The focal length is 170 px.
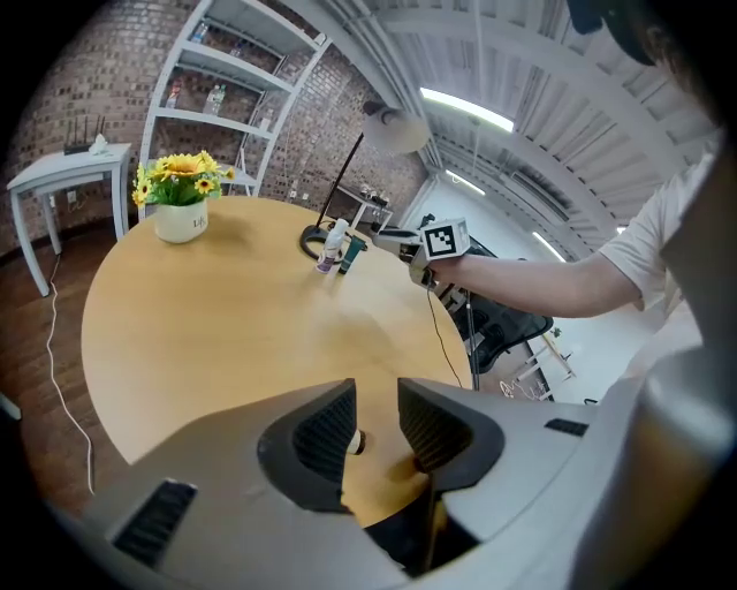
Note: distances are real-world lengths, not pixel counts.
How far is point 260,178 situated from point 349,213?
2.578 metres

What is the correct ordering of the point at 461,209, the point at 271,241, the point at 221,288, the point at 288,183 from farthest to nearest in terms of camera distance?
the point at 461,209
the point at 288,183
the point at 271,241
the point at 221,288

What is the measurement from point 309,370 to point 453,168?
6.175 meters

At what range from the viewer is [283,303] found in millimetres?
303

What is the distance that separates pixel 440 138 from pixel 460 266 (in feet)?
16.067

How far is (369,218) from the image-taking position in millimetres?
4326

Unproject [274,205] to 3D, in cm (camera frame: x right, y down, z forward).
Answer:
(-40.6, -35.0, 62.8)

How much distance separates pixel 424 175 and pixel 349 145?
384.1 cm

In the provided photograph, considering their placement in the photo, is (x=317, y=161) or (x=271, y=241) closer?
(x=271, y=241)

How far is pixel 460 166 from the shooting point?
411.0 centimetres

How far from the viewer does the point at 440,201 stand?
506.1 centimetres

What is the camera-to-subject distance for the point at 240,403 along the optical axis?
0.498 feet

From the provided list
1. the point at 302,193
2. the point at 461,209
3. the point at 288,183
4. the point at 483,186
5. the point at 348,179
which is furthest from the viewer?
the point at 461,209

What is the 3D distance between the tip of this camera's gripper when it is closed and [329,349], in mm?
195

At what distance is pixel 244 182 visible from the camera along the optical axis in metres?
1.159

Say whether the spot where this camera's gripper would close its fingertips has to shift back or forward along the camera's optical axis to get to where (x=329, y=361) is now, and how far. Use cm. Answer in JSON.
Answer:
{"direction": "forward", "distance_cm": 15.3}

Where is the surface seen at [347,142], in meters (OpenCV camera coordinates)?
(-0.403, -2.381, 2.294)

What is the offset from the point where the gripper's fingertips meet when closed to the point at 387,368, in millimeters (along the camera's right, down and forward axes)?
(21, 95, 199)

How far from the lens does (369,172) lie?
3217mm

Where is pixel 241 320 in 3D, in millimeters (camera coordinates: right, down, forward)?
(-203, 49, 231)

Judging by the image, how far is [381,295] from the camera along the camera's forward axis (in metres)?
0.508

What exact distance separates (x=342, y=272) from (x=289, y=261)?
0.147 meters

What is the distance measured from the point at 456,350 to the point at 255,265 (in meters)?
0.578

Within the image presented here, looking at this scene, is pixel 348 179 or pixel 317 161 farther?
pixel 348 179

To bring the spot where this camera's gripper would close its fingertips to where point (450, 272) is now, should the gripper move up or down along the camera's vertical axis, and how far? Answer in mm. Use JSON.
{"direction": "up", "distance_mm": 89}

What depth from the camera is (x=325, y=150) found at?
7.023 feet

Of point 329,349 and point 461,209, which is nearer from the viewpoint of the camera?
point 329,349
